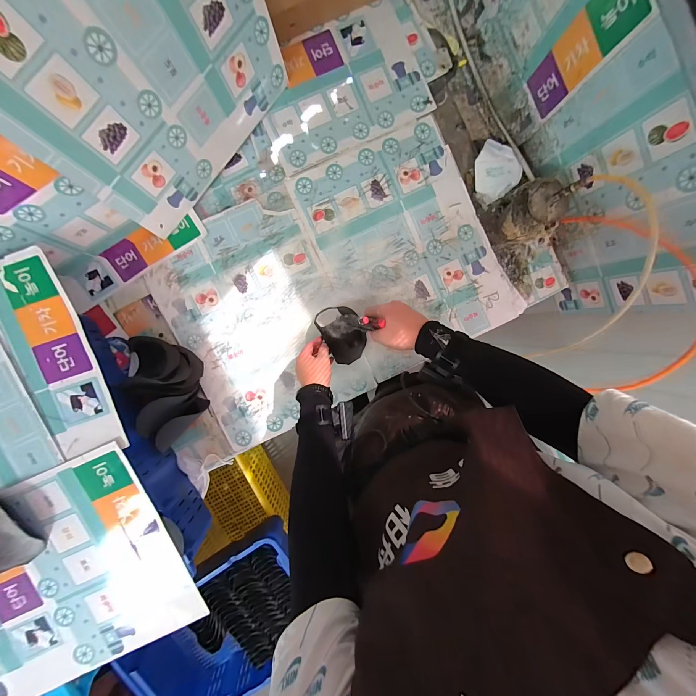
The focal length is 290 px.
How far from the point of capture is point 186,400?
0.656 m

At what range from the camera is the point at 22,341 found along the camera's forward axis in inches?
21.06

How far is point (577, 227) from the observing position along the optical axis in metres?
0.675

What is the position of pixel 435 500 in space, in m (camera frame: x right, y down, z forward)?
(0.088, 0.154, 0.295)

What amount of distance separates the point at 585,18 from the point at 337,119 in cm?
46.7

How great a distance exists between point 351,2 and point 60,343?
3.135 ft

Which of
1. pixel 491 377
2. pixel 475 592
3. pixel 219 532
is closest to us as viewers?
pixel 475 592

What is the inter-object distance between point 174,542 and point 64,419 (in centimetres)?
30.8

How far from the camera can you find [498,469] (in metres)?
0.272

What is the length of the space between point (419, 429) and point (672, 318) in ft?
1.943

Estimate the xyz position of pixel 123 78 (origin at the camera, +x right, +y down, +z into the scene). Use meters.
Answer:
(-0.348, -0.416, 0.452)

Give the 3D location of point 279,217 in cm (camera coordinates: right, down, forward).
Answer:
(-16.3, -30.8, 69.1)

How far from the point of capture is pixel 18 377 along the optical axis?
53.0cm

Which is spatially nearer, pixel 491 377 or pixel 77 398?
pixel 491 377

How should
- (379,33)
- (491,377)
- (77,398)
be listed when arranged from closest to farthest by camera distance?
(491,377) < (77,398) < (379,33)

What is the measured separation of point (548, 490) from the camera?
0.822 feet

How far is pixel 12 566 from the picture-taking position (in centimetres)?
54.2

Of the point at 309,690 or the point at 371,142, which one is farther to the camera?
the point at 371,142

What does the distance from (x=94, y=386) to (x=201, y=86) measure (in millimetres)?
587

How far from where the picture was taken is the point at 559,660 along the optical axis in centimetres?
16.2

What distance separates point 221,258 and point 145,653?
1320 mm

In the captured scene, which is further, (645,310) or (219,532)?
(219,532)

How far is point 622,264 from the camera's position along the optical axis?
616 millimetres
